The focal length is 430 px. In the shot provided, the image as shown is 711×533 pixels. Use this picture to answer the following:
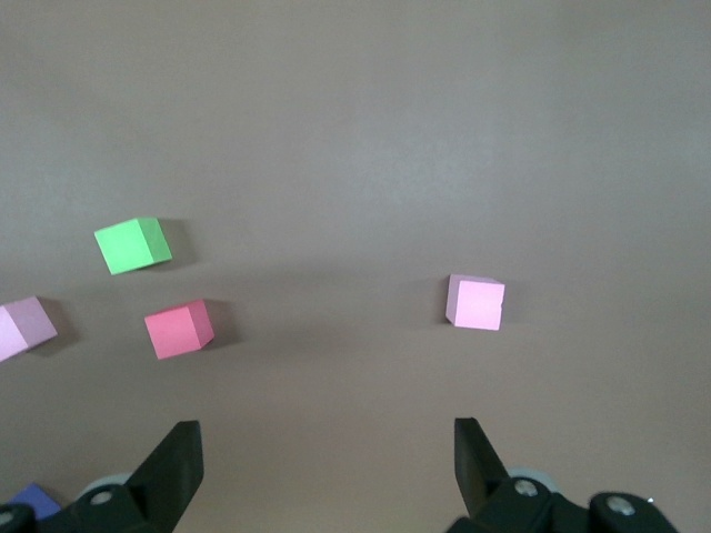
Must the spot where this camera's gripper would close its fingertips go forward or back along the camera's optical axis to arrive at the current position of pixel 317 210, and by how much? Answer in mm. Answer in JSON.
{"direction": "forward", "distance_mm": 437}

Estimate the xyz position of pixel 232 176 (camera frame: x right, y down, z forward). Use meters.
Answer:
(-0.173, -0.128, 0.593)

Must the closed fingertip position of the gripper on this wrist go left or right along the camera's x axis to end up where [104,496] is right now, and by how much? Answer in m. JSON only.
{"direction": "left", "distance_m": 0.050}

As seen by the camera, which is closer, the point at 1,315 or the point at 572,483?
the point at 1,315

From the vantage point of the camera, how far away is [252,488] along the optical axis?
2.160 feet

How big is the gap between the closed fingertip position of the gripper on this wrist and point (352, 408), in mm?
500

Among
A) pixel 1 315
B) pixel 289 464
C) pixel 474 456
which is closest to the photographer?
pixel 474 456

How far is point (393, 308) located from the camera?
62.1 centimetres

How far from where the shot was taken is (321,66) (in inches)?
22.63

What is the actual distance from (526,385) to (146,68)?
2.295 feet

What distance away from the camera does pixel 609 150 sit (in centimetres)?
59.3

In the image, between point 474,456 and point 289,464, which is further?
point 289,464

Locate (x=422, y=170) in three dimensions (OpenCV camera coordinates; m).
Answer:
(0.089, -0.135, 0.595)

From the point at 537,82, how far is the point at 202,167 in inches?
18.56

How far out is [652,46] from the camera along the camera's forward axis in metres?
0.575

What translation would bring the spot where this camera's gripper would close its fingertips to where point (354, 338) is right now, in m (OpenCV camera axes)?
(0.006, 0.042, 0.463)

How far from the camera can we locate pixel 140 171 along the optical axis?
0.591 meters

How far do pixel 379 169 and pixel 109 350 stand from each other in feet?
1.546

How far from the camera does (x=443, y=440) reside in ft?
2.132

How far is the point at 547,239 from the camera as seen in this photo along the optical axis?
0.609 meters

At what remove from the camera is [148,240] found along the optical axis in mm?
551

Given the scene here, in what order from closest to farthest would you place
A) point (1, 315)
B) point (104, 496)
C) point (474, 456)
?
point (104, 496), point (474, 456), point (1, 315)

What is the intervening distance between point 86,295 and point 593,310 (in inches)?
28.95

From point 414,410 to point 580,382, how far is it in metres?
0.251

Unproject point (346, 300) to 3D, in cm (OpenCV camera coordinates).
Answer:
(-1.8, 4.6, 61.9)

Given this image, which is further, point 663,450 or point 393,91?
point 663,450

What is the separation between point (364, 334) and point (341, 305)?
55 mm
